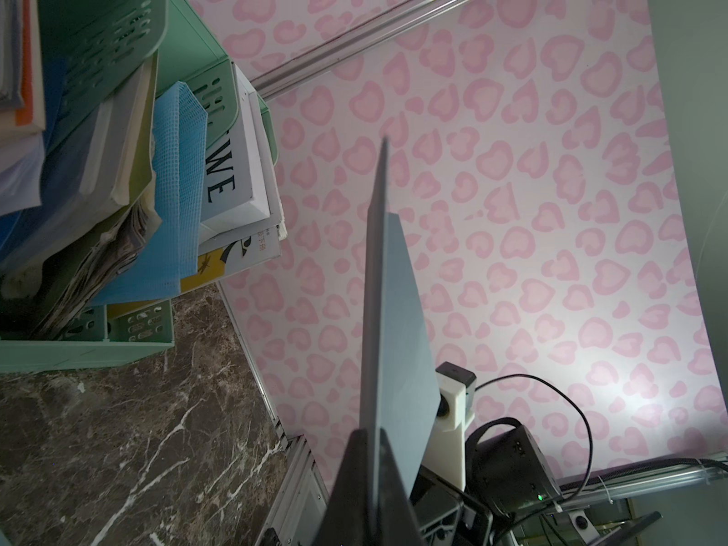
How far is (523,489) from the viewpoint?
70 millimetres

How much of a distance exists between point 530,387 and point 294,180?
693mm

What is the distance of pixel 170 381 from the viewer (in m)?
0.468

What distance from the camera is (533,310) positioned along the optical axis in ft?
2.193

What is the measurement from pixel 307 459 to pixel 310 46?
0.856 meters

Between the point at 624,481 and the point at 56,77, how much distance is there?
109.7cm

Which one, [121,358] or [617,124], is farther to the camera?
[617,124]

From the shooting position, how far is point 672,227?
601 millimetres

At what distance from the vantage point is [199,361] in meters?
0.536

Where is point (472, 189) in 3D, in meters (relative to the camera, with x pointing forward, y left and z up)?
(0.633, -0.227, 0.162)

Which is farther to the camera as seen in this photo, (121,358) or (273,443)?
(273,443)

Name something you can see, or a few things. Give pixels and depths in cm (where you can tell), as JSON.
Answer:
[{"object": "envelope", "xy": [392, 307]}, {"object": "rack", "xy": [84, 349], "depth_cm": 30.2}]

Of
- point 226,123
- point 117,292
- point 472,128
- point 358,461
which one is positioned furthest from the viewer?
point 472,128

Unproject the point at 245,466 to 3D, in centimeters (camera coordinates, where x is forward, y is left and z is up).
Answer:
(7.6, 2.9, -4.5)

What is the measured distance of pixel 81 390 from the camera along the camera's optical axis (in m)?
0.356

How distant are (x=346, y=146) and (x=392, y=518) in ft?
2.160

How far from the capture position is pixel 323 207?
2.226ft

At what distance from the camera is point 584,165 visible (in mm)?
596
